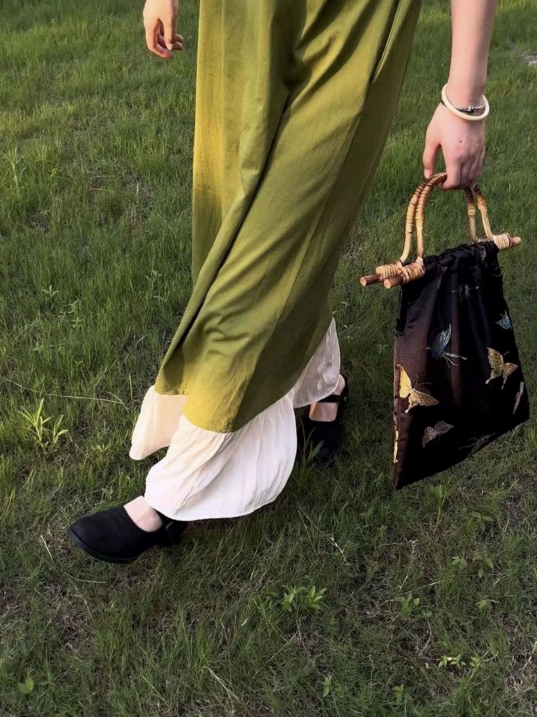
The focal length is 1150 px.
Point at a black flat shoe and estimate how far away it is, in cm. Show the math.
Position in the image: (120, 536)
Edge pixels: (67, 534), (182, 533)
Apparent size = sqrt((182 - 67)^2 + (534 - 533)^2) = 115 px
True size: about 17.4 cm
Distance = focal length * true size / apparent size = 1150 * 17.4 / 115 = 174.0 cm
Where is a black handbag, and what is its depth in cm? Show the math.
Position in the image: (451, 346)
Edge pixels: (444, 174), (449, 467)
Apparent size = sqrt((449 - 444)^2 + (467 - 174)^2) = 293 px
True size: about 41.6 cm
Distance = focal length * true size / apparent size = 1150 * 41.6 / 293 = 163.3 cm
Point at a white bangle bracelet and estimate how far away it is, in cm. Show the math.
Position in the image: (463, 113)
Edge pixels: (442, 97), (486, 115)
Apparent size = sqrt((486 - 442)^2 + (115 - 97)^2) = 48 px
True size: about 6.2 cm
Distance = focal length * true size / apparent size = 1150 * 6.2 / 48 = 148.5 cm
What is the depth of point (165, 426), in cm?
177.1
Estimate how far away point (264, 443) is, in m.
1.701
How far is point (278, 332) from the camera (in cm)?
157.3
